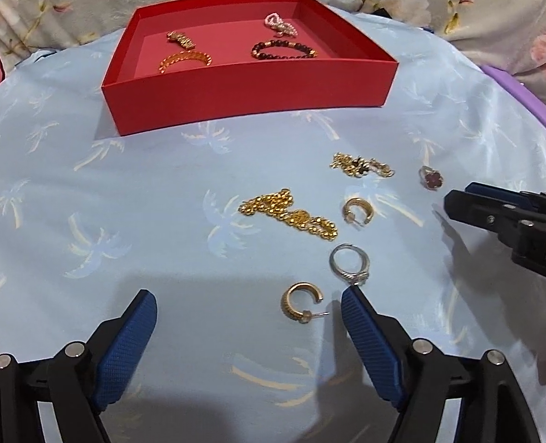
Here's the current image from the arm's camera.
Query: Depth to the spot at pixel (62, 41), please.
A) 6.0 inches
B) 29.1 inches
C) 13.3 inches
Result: C
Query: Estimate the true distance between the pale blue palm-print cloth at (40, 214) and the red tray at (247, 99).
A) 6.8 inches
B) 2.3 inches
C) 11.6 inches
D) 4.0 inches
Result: A
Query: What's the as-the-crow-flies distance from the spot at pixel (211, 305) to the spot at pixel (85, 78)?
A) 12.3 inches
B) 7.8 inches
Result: A
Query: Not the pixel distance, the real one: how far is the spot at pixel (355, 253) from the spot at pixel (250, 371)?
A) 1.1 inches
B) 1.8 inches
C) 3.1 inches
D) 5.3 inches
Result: C
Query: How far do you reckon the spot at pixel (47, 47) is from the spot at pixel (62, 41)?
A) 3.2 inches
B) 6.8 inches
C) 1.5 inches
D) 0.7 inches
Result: C
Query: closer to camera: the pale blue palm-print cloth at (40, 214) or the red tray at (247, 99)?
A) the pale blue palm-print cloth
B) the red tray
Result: A
